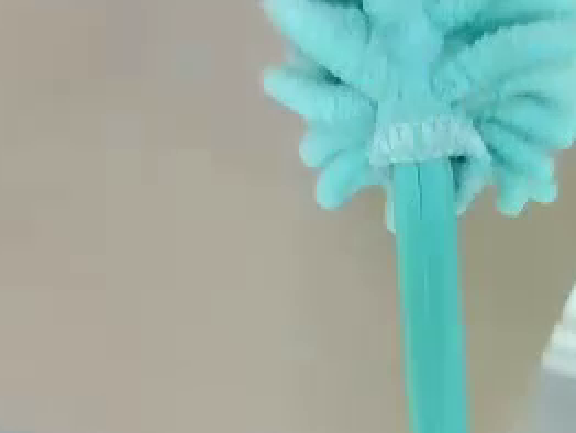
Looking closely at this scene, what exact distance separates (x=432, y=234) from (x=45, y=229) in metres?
0.412

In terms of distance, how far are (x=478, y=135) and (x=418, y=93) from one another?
0.039 feet

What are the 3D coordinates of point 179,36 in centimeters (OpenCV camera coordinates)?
(-6.1, -9.9, 43.2)

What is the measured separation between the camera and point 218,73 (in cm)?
43.7

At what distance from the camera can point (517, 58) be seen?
117 millimetres

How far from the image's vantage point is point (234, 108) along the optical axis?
44.3 centimetres

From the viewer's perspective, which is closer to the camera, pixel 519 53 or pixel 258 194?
pixel 519 53

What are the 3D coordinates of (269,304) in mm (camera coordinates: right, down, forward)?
(-12, 54, 491)

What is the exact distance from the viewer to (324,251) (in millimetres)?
471

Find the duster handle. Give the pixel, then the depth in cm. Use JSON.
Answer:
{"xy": [427, 315], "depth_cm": 12.0}

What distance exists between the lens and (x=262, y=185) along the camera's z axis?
45.9cm

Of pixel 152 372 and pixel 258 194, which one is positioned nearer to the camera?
pixel 258 194

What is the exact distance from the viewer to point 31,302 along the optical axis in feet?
1.695

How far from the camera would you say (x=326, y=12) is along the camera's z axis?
119 mm

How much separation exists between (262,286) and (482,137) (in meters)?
0.368

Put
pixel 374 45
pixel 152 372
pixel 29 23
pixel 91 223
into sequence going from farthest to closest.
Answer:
pixel 152 372 → pixel 91 223 → pixel 29 23 → pixel 374 45

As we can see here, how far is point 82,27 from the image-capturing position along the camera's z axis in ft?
1.433

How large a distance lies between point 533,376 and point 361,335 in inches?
4.49
